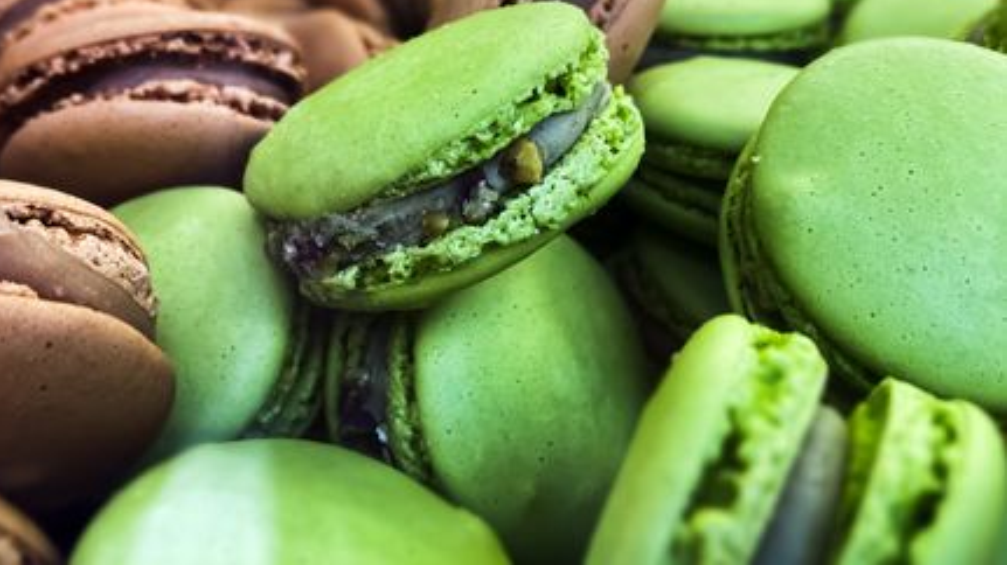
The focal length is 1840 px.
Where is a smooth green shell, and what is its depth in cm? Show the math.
Location: (424, 110)
Edge pixels: (246, 194), (596, 31)
Apparent size = sqrt((596 - 246)**2 + (194 - 31)**2) = 386 px
Actual size ~ 4.7 cm
Depth = focal length * actual size / apparent size = 1840 * 4.7 / 386 = 22.4 cm
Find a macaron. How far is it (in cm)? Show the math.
Location: (447, 157)
Edge pixels: (274, 241), (606, 78)
Apparent size = sqrt((606 - 274)**2 + (241 - 78)**2) = 370 px
Actual size ~ 4.5 cm
Depth = focal length * actual size / apparent size = 1840 * 4.5 / 370 = 22.4 cm
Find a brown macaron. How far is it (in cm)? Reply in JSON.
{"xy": [136, 99], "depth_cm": 25.3}
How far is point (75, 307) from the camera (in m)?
0.206
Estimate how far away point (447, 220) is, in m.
0.220
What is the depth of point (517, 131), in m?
0.221
